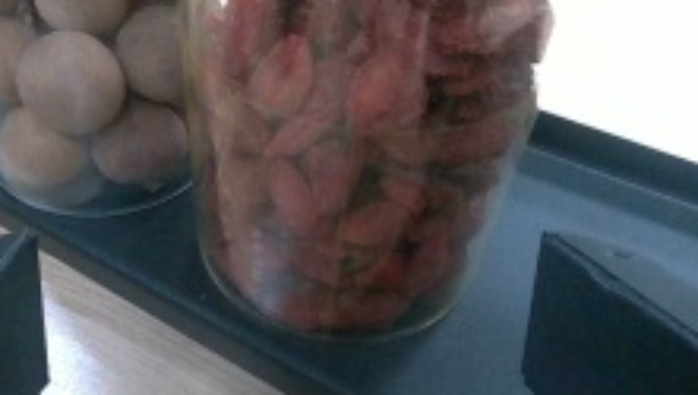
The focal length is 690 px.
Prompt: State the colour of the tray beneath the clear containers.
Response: Dark blue-grey

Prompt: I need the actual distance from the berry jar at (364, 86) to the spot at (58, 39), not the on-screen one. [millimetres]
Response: 61

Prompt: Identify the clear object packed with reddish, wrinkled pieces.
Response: It is a glass jar.

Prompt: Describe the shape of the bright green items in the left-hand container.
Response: Round, but brown, not green

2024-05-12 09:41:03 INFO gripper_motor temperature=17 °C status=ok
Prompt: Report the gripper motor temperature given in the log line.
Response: The gripper motor temperature is 17 °C.

